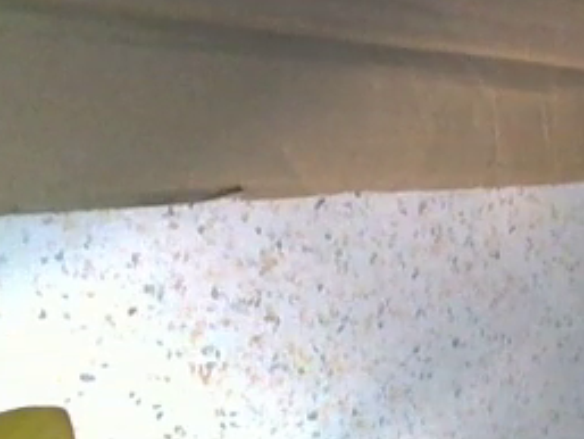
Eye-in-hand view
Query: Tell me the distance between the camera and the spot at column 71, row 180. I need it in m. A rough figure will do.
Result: 0.21 m
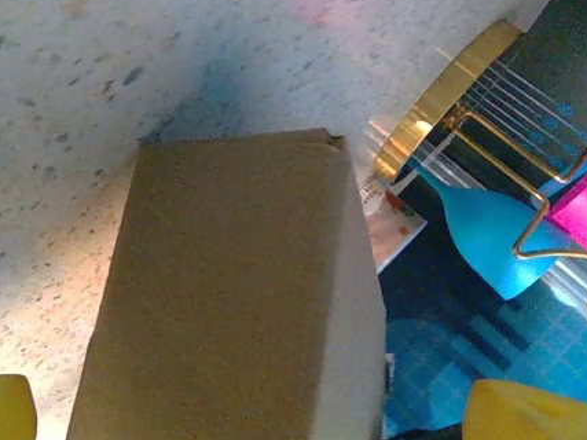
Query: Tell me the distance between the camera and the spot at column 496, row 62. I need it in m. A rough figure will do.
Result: 0.40 m
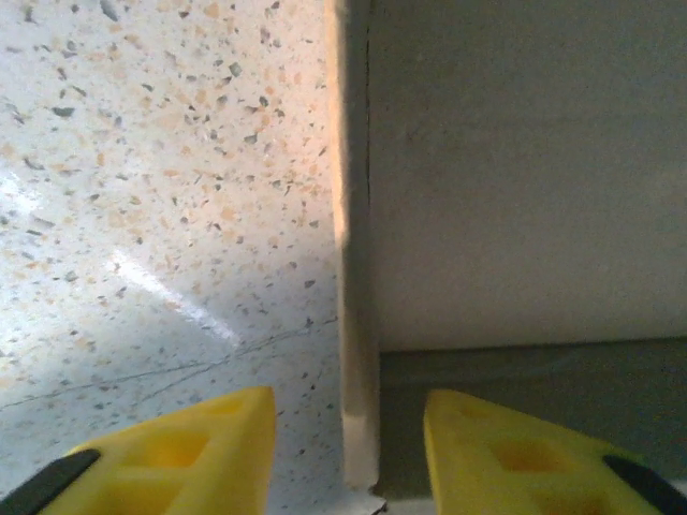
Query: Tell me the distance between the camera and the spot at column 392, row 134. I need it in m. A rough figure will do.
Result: 0.12 m
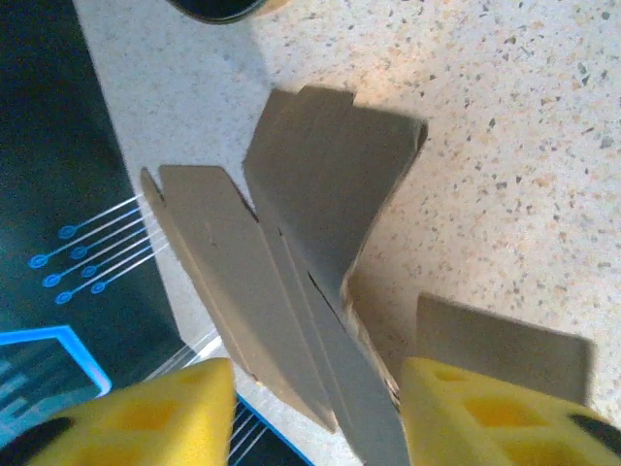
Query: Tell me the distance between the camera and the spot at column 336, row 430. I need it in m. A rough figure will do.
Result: 0.47 m
